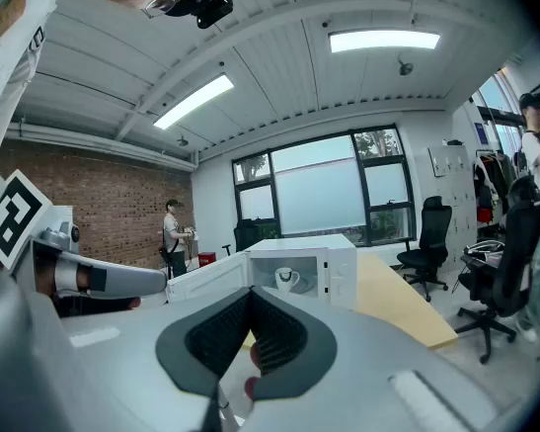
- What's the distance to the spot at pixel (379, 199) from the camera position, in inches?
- 95.3 in
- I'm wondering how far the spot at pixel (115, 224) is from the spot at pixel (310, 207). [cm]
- 352.9 cm
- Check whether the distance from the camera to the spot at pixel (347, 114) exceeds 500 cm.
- no
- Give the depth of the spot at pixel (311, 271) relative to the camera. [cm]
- 75.5 cm
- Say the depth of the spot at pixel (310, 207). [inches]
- 112.0 in
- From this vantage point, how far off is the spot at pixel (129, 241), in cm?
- 193.6 cm
